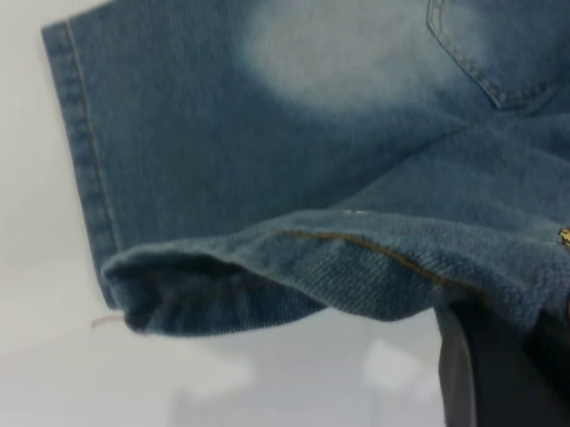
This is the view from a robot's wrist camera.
camera range to pixel (75,38):
36.0 cm
estimated 3D distance, pixel (136,412) to pixel (244,100):
20.1 cm
closest to lens, pixel (96,108) or pixel (500,317):
pixel (500,317)
pixel (184,57) / pixel (500,317) distance:
29.3 cm
pixel (136,412) z-depth:
31.9 cm
lens-to-pixel (184,57) distance:
35.6 cm
camera-to-pixel (244,100) distance:
35.1 cm
camera-to-pixel (301,202) distance:
33.8 cm
